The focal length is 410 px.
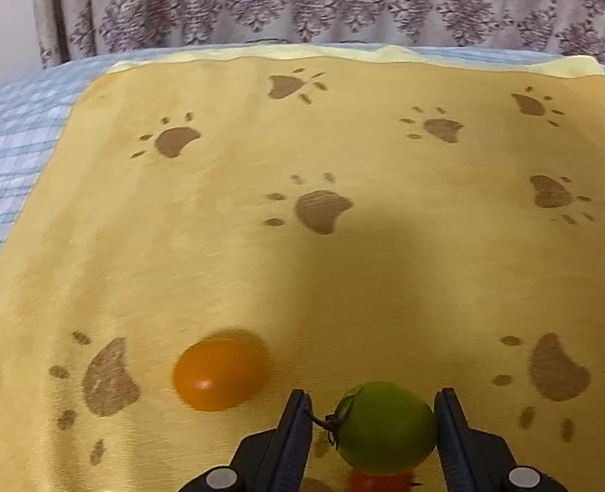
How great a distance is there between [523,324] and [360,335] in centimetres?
10.1

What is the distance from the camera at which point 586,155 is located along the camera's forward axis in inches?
13.13

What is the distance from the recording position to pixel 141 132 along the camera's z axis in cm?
35.2

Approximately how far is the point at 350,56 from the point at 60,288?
0.39m

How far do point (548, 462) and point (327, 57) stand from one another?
1.419ft

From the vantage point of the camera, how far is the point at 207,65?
415 mm

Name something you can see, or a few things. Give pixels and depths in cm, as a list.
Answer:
- yellow paw-print towel (377,229): 27.0 cm
- small red tomato (378,487): 15.0 cm
- green tomato (385,426): 9.9 cm
- orange fruit (218,375): 17.9 cm

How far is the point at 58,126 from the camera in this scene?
375 mm

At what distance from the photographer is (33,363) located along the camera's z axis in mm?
193

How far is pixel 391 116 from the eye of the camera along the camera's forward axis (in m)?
0.37

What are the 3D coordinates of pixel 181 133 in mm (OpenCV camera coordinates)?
(-111, -102, 350)

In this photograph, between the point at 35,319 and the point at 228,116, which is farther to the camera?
the point at 228,116

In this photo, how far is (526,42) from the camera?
2.461ft

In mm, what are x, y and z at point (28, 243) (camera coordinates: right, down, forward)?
(-213, -9, 264)

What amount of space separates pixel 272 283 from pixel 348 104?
0.22m

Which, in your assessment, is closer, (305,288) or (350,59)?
(305,288)

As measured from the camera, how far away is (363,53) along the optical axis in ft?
1.48

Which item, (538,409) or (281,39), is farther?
(281,39)
